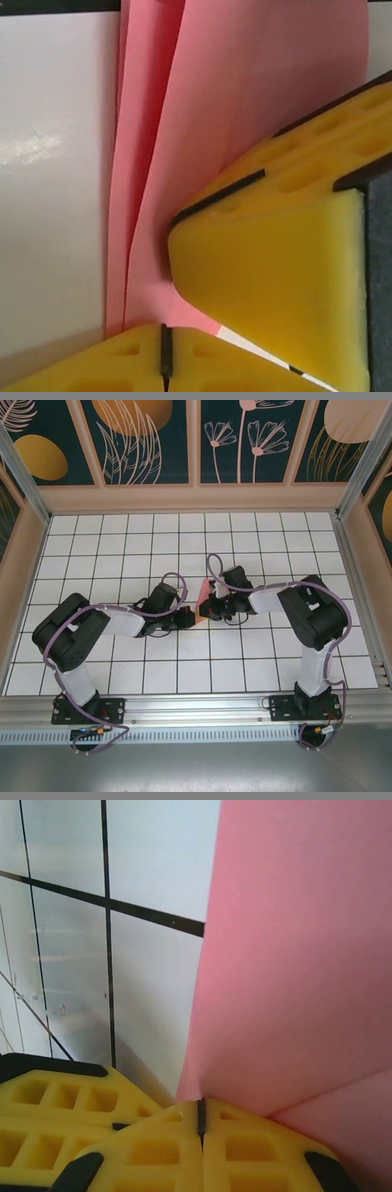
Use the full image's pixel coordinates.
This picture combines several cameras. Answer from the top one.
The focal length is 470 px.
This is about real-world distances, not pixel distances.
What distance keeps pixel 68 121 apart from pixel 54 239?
2.1 centimetres

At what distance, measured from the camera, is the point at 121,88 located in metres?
0.089

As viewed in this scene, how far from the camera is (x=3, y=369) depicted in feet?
0.249

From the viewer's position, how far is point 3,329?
0.248ft

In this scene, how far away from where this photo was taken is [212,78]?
0.345ft

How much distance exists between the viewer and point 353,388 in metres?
0.076

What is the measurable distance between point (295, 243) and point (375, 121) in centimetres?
3.2

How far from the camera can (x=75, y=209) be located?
8.4 cm

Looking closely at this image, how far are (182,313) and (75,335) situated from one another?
0.025 meters

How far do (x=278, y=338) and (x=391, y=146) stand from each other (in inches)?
1.45

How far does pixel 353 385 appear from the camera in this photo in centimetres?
7.6

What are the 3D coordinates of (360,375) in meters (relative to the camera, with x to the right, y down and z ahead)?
(0.026, 0.028, 0.076)

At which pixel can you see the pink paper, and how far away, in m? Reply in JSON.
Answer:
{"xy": [256, 38], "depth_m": 0.117}

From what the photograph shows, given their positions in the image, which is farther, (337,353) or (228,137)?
(228,137)

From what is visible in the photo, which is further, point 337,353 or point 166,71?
point 166,71

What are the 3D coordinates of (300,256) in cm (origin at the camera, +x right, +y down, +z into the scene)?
(1.6, 0.9, 7.4)

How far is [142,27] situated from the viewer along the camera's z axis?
9.1 centimetres
